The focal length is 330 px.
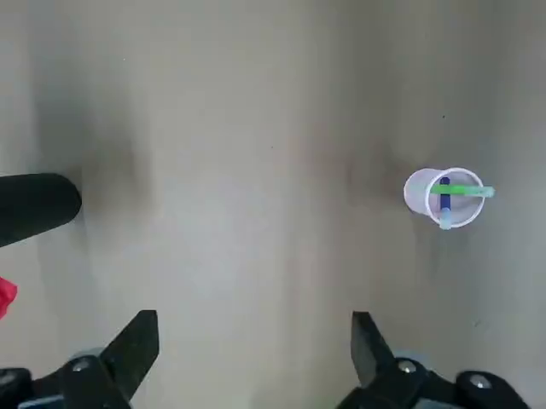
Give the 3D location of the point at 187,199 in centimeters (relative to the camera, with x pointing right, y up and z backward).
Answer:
(-15.5, 1.7, -58.9)

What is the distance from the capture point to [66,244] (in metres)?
0.601

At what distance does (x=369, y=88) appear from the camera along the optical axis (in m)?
0.559

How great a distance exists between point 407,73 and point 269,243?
1.236ft

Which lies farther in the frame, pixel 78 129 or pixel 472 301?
pixel 472 301

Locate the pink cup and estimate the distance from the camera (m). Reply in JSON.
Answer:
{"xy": [418, 191], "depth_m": 0.531}

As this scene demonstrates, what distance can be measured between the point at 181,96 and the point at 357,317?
516mm

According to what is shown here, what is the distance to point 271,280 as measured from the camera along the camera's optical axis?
61.4cm

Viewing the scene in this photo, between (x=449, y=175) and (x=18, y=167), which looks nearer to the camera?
(x=449, y=175)

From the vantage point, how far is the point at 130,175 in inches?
22.90

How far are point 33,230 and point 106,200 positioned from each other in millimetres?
138

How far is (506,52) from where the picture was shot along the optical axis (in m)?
0.550

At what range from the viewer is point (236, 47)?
0.548 m

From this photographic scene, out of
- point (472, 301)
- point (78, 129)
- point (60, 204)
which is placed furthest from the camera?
point (472, 301)

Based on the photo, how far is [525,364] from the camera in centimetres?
64.5

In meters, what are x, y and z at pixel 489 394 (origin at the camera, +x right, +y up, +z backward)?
(0.055, -0.048, -0.084)

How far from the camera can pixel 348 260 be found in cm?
60.9

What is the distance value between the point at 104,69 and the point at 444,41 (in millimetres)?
572
